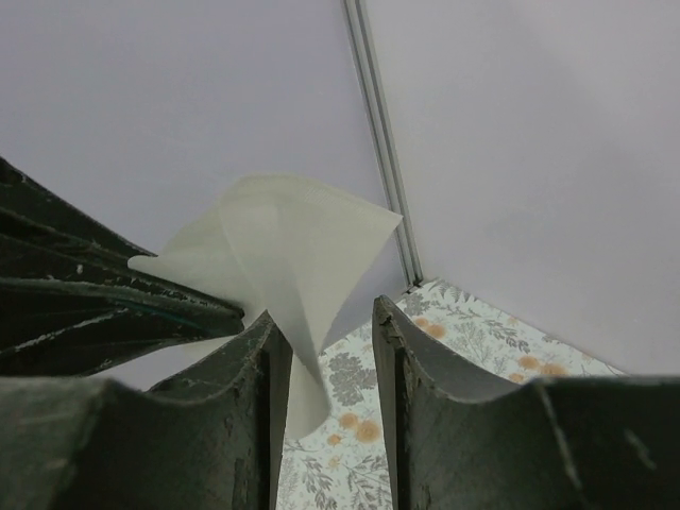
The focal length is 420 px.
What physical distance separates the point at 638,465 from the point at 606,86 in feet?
1.80

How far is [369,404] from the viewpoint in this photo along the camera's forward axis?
0.69m

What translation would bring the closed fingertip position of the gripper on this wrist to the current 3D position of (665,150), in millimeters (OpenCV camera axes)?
(351, -130, 289)

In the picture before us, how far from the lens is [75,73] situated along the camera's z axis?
548 mm

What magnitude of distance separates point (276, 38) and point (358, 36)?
0.15m

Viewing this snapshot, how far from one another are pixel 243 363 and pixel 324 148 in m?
0.72

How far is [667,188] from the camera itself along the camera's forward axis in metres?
0.45

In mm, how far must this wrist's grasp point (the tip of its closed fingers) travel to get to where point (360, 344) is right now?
691

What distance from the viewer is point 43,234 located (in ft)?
0.38

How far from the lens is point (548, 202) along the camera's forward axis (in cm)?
59.1

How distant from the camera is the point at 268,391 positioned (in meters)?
0.09

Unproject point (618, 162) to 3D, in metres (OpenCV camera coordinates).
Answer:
(0.329, -0.111, 0.483)

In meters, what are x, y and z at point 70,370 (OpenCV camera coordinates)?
(-0.090, 0.038, 0.139)

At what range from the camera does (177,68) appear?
0.61 meters

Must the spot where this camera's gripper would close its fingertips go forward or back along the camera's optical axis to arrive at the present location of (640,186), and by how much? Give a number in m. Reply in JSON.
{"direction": "forward", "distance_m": 0.327}

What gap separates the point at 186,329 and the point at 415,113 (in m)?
0.68

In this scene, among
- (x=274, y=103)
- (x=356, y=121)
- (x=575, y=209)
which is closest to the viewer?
(x=575, y=209)

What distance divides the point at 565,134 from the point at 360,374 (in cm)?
50.1

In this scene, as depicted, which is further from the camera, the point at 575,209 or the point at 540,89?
the point at 575,209

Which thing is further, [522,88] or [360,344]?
[360,344]

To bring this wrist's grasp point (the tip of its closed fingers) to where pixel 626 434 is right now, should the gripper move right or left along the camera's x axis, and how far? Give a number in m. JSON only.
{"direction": "right", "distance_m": 0.024}

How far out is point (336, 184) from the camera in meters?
0.81

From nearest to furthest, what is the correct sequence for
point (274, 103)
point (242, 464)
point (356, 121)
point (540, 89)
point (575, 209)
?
point (242, 464) → point (540, 89) → point (575, 209) → point (274, 103) → point (356, 121)

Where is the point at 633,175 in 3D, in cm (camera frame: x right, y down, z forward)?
(34.2, -9.3, 47.7)

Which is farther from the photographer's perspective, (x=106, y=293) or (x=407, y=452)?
(x=106, y=293)

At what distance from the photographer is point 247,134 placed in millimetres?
690

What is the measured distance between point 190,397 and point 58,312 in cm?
8.4
